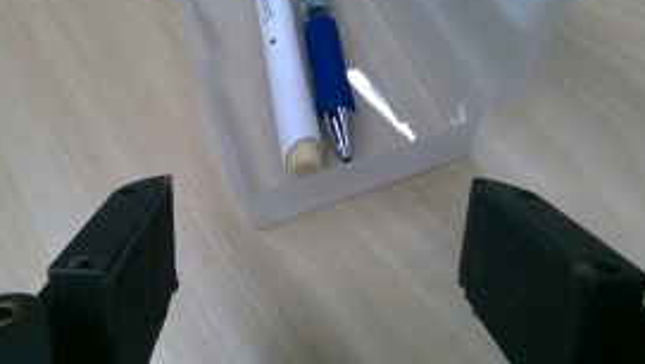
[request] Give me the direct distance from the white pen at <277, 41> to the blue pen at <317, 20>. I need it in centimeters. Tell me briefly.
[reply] I get 1.6 cm.
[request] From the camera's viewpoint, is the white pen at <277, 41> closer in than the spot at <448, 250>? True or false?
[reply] false
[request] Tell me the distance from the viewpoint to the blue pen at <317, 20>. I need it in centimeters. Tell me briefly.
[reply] Roughly 17.6 cm.
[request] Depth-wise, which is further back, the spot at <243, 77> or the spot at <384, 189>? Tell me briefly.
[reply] Probably the spot at <243, 77>.
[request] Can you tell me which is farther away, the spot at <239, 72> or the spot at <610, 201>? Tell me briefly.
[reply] It's the spot at <239, 72>.
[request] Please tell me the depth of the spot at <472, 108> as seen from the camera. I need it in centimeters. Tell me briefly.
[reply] Around 16.3 cm.
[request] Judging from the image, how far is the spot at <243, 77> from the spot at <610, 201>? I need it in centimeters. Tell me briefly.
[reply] It's about 11.9 cm.
